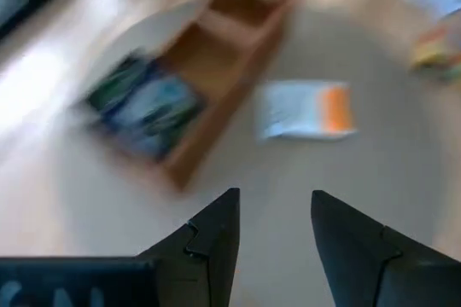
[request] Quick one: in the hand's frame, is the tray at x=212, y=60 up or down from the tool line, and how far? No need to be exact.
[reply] 5 cm up
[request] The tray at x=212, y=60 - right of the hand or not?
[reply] no
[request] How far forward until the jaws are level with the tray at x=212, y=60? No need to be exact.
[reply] 22 cm
